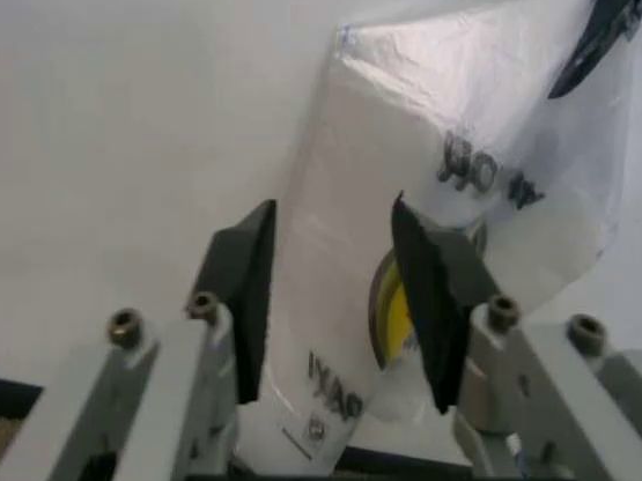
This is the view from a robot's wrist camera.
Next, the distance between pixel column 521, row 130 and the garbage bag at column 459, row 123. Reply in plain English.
The Euclidean distance from pixel column 521, row 130 to the garbage bag at column 459, row 123 measures 0.038 meters.
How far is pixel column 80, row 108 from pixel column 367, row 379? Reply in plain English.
Pixel column 367, row 379 lies at a distance from pixel column 80, row 108 of about 0.248 meters.
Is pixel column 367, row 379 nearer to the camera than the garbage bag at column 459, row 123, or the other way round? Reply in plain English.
Of the garbage bag at column 459, row 123 and pixel column 367, row 379, the lower depth value goes to the garbage bag at column 459, row 123.
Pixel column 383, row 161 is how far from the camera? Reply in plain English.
Pixel column 383, row 161 is at a depth of 0.253 meters.
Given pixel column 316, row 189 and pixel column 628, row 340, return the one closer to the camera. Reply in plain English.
Of pixel column 316, row 189 and pixel column 628, row 340, the one in front from the camera's view is pixel column 316, row 189.
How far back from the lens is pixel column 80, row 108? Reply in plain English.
From the lens, pixel column 80, row 108 is about 0.243 meters away.
